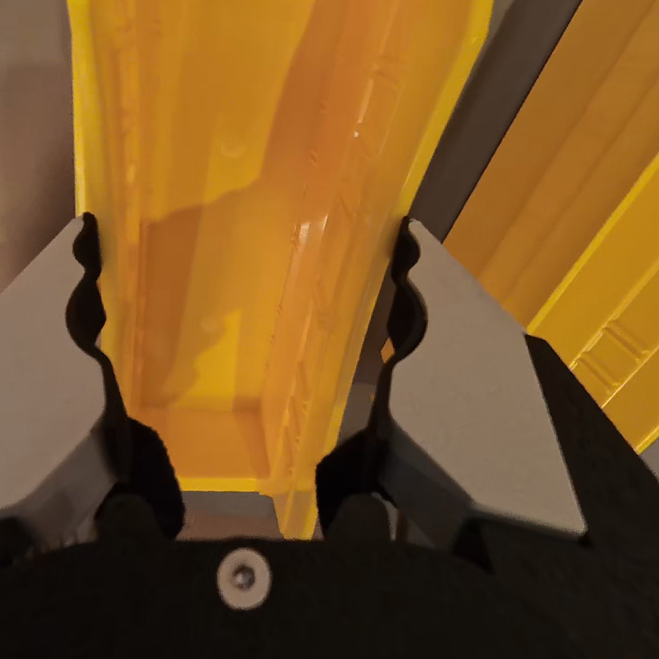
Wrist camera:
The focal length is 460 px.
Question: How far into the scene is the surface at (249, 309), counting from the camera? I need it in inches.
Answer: About 10.1in from the camera.

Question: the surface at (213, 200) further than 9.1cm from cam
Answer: Yes.

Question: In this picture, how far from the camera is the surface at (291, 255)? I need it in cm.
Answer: About 24.0cm.

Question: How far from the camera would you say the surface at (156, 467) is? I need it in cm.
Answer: Roughly 18.8cm from the viewpoint.

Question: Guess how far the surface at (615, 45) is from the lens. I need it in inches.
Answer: That's 7.8in.

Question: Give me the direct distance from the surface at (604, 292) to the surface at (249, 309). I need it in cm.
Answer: Roughly 20.2cm in a straight line.

